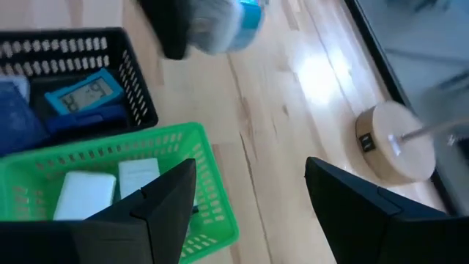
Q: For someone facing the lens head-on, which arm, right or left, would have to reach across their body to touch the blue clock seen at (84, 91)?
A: left
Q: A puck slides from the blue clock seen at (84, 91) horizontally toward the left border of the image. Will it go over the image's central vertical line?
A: no
